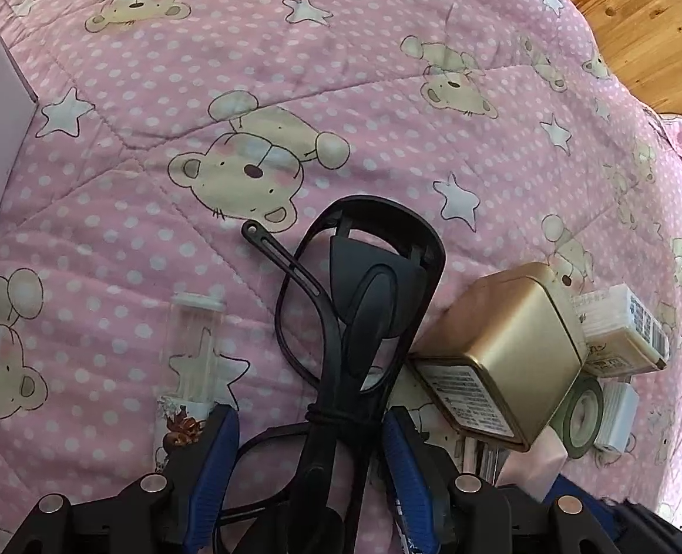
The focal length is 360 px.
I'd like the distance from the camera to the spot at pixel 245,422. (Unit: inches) 4
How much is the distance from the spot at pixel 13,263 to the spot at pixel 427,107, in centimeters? 20
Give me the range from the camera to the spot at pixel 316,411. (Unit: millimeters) 101
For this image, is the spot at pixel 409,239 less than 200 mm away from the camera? yes
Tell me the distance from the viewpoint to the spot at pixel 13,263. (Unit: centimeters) 9
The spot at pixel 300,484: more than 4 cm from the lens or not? yes
